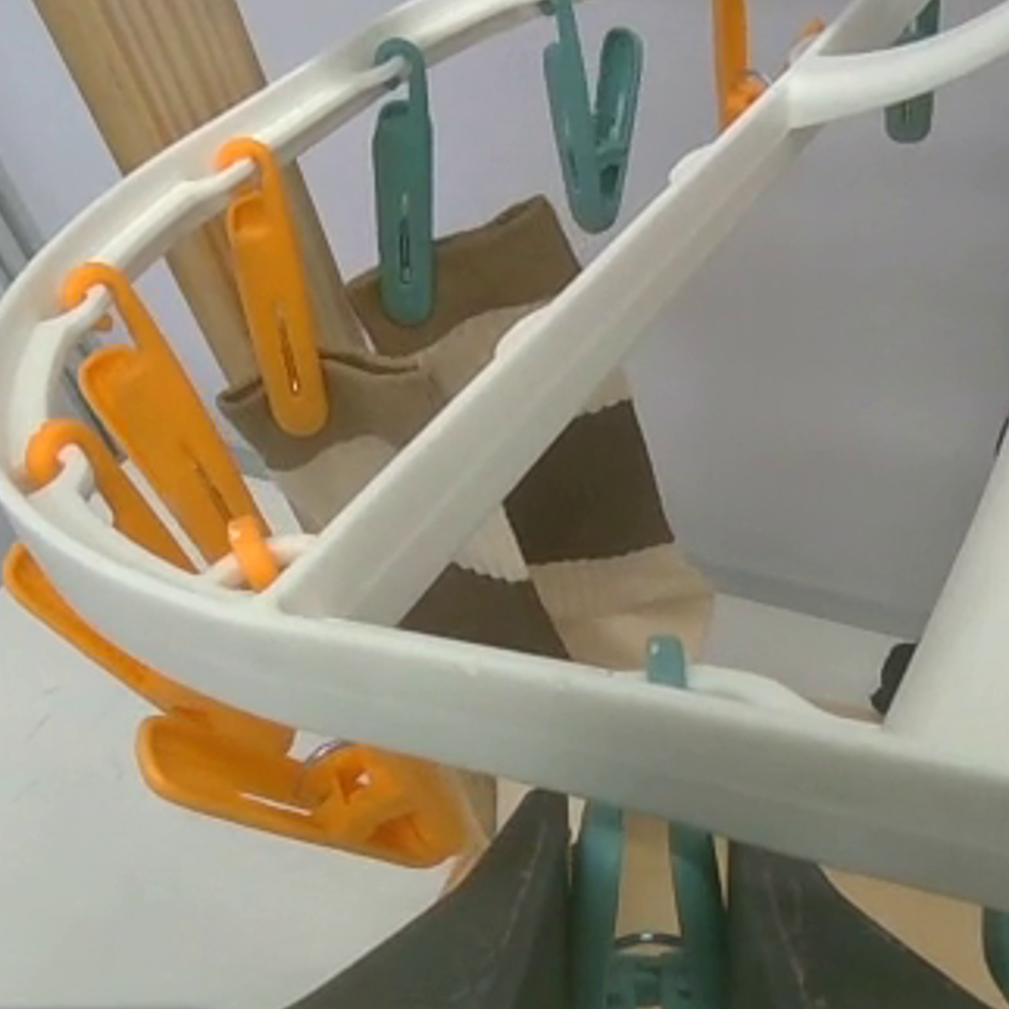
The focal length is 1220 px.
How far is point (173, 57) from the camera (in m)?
0.265
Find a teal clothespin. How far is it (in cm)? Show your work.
Pixel: (398, 295)
Opposite edges: (402, 39), (402, 323)
Span in the image = 323 - 39 = 284 px
Real span ≈ 6.4 cm
Distance = focal length * real span / span in the image = 1220 * 6.4 / 284 = 27.5 cm
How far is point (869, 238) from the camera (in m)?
0.562
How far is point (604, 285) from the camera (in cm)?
18.2
